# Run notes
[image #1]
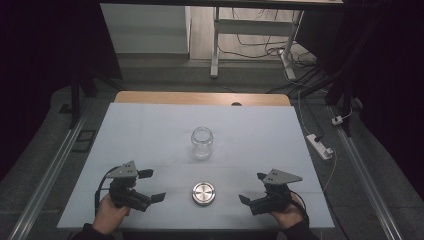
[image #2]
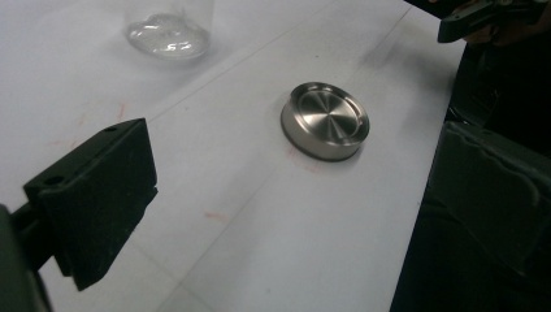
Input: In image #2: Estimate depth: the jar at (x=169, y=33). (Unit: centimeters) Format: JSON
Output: {"answer_cm": 26.9}
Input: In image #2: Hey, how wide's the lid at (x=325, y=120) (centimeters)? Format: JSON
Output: {"answer_cm": 6.7}
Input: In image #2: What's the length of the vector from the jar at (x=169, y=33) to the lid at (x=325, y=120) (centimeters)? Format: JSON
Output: {"answer_cm": 17.2}
